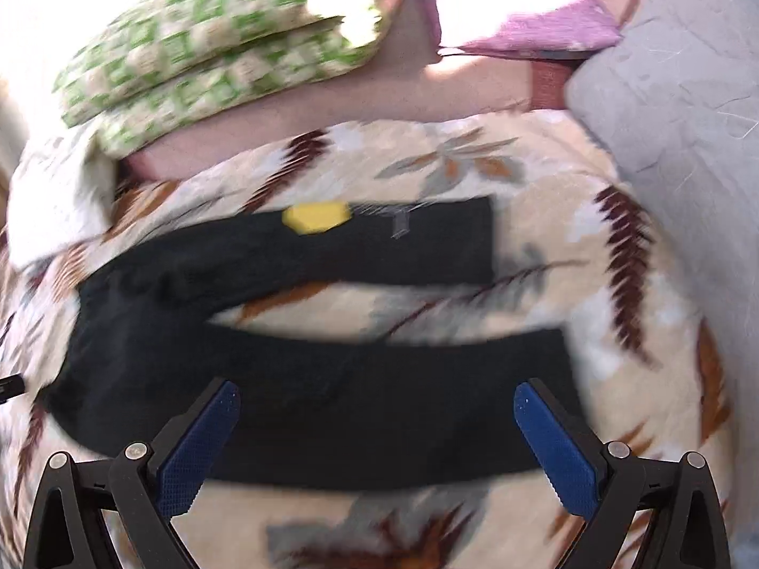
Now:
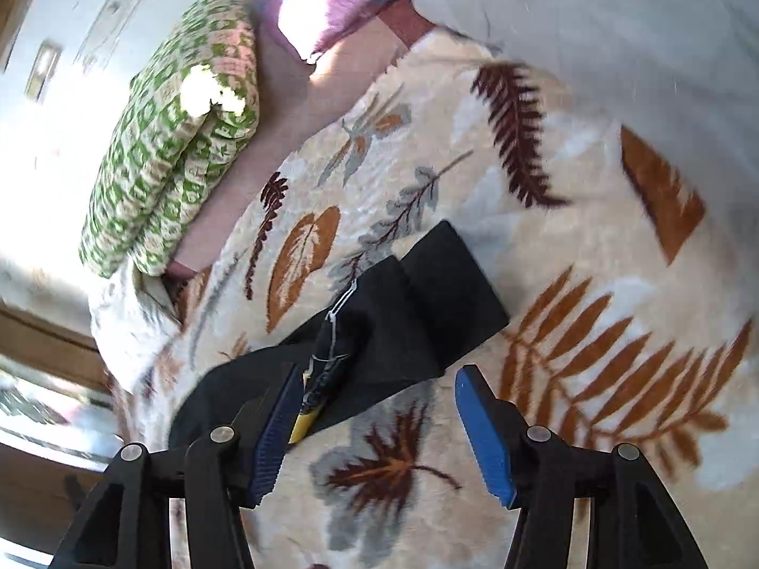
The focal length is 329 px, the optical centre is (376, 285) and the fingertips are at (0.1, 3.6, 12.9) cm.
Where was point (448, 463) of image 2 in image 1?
out of view
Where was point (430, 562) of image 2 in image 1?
out of view
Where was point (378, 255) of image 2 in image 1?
[465, 318]
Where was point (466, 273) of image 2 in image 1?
[564, 388]
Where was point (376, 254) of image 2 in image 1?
[463, 316]
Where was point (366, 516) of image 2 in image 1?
out of view
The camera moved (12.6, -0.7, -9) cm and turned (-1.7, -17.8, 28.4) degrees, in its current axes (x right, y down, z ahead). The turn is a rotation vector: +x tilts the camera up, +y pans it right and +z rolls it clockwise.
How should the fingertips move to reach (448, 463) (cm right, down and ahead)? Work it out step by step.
Same point in image 1: out of view, so can't triangulate
Depth ~ 18.6 cm
Right of the camera ~ 4.7 cm
Down from the camera ~ 11.5 cm
Offset = (right, down, depth) - fingertips = (4.7, 11.5, 18.6) - (0.1, 3.6, 12.9) = (4.6, 7.9, 5.7) cm
Between the fingers? no
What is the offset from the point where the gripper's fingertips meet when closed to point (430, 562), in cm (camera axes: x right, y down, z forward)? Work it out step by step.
Same point in image 1: out of view, so can't triangulate
Depth ~ 15.7 cm
Right of the camera ~ 3.6 cm
Down from the camera ~ 18.3 cm
Offset = (right, down, depth) - fingertips = (3.6, 18.3, 15.7) - (0.1, 3.6, 12.9) = (3.5, 14.7, 2.8) cm
Between the fingers? no
